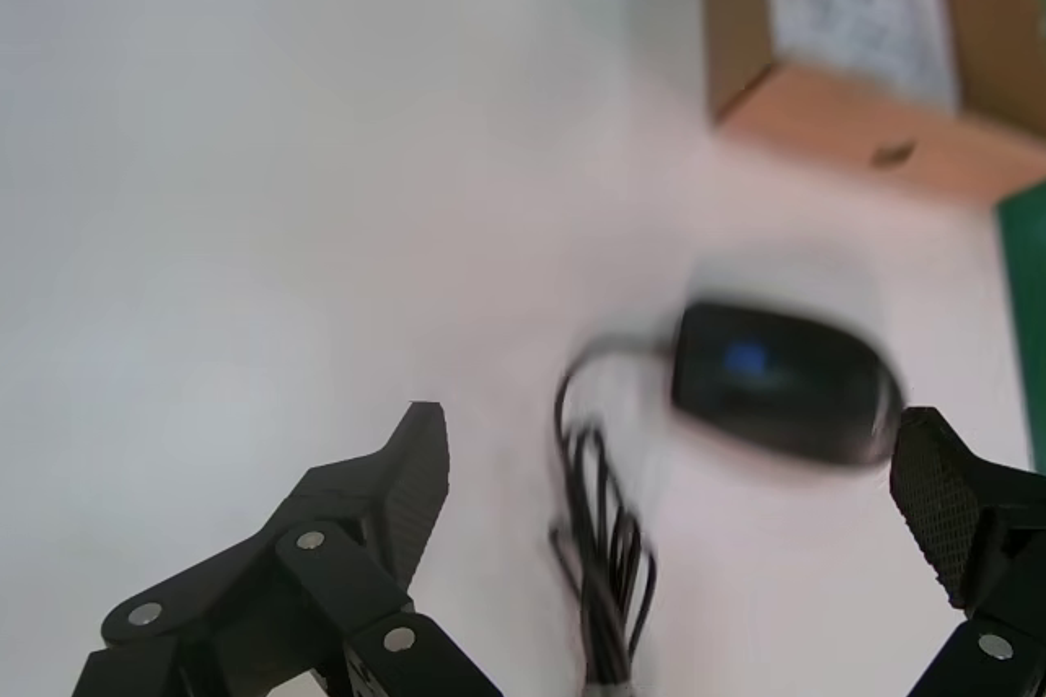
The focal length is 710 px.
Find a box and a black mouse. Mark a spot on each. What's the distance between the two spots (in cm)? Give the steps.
Box: pixel (980, 149), depth ≈ 32.4 cm
Black mouse: pixel (777, 376), depth ≈ 28.3 cm
Offset across the image ≈ 14.6 cm
Depth offset = 32.4 - 28.3 = 4.1 cm
Total distance = sqrt(offset across the image^2 + depth offset^2) = sqrt(14.6^2 + 4.1^2) = 15.2 cm
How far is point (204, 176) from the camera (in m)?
0.244
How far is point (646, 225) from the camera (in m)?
0.301
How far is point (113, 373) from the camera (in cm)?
22.3
